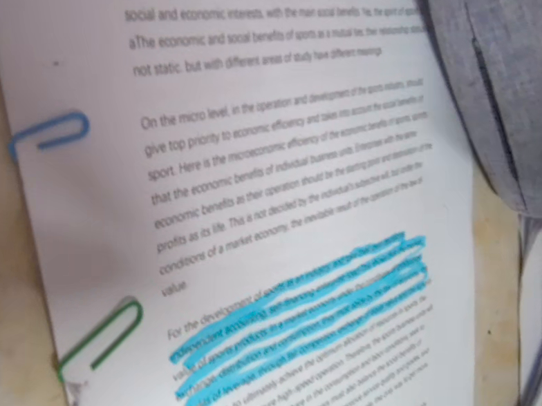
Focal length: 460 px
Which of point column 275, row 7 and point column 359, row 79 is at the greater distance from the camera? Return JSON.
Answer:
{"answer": "point column 359, row 79"}
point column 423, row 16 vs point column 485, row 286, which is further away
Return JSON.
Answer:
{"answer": "point column 485, row 286"}
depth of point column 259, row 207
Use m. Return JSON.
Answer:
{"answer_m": 0.157}
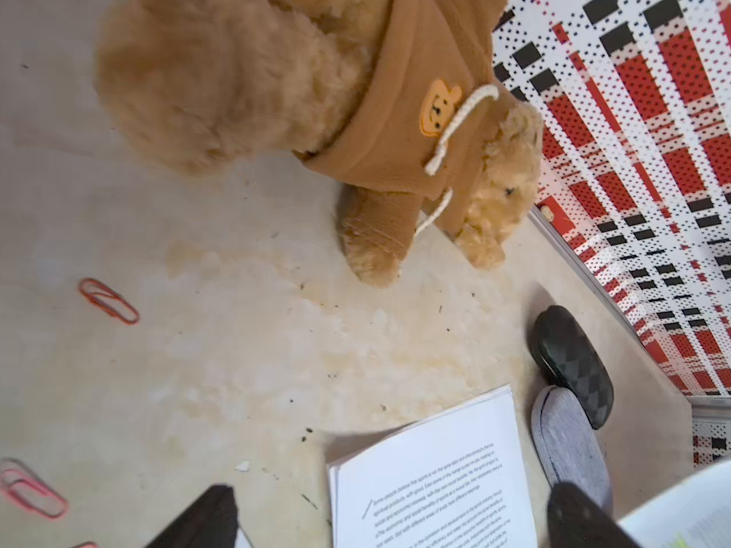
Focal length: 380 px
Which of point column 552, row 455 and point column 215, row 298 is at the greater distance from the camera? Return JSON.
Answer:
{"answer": "point column 552, row 455"}
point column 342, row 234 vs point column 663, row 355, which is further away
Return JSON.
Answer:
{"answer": "point column 663, row 355"}
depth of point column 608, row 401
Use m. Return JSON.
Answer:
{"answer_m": 0.418}
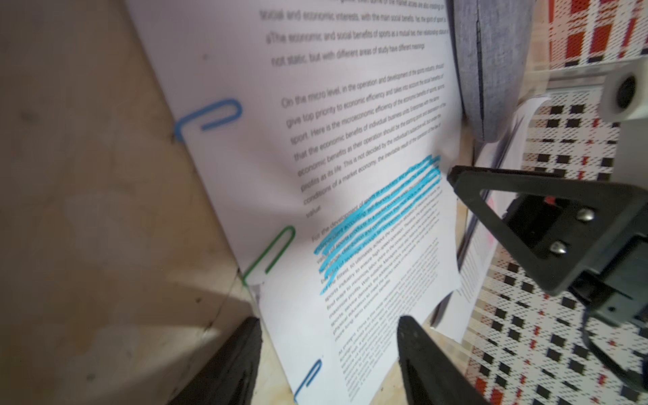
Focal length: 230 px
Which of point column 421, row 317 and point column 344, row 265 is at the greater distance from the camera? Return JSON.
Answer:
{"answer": "point column 421, row 317"}
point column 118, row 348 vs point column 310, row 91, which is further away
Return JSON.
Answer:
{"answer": "point column 310, row 91"}
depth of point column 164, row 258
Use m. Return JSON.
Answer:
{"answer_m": 0.070}
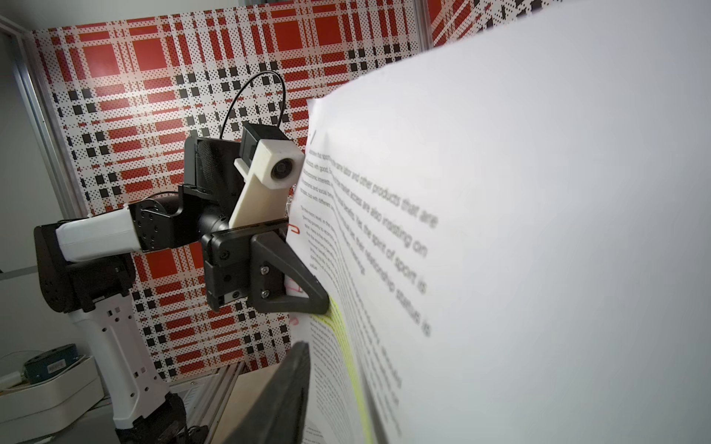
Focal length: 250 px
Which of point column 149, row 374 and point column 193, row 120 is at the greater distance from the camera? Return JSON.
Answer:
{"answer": "point column 193, row 120"}
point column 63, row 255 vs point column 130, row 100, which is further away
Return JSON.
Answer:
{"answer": "point column 130, row 100"}
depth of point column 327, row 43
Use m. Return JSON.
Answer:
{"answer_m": 0.716}
